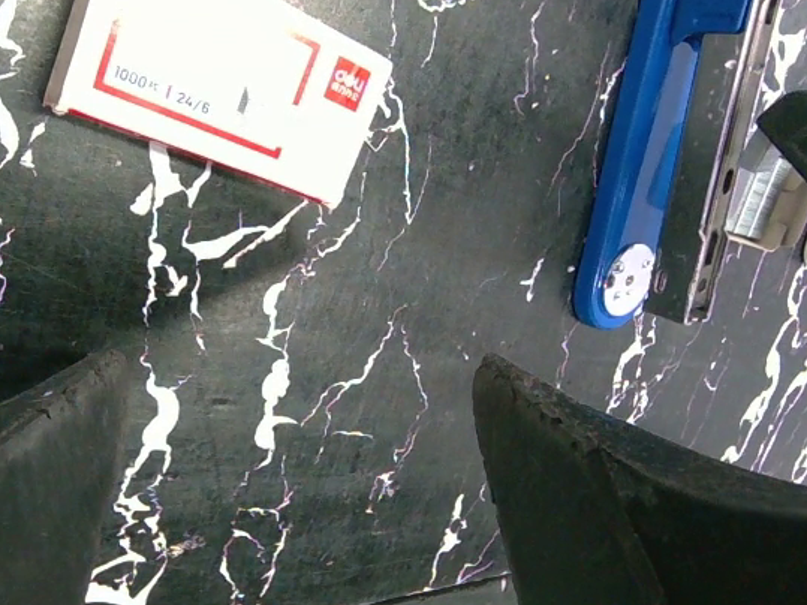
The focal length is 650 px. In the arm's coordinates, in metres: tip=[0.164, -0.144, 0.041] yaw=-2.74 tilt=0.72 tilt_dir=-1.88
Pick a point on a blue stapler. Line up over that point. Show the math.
Blue stapler: at (653, 114)
Where the gripper would land: (243, 320)
Offset right in the picture ≈ 0.146 m
Offset up in the picture ≈ 0.049 m
Picture right, in the arm's axes = (cos(yaw), sin(yaw)) = (cos(-2.74), sin(-2.74)) = (-0.920, -0.391)
Picture up, in the arm's axes = (-sin(yaw), cos(yaw)) = (0.391, -0.920)
Move = offset right * picture right + offset up * picture up = 0.146 * (-0.920, -0.391) + 0.049 * (0.391, -0.920) = (-0.115, -0.102) m
Goal = tip + move = (0.164, -0.144) + (-0.115, -0.102) = (0.049, -0.246) m
Length of the move = sqrt((-0.115)^2 + (-0.102)^2) = 0.154 m
Already lined up (within 0.02 m)? 0.154 >= 0.02, so no
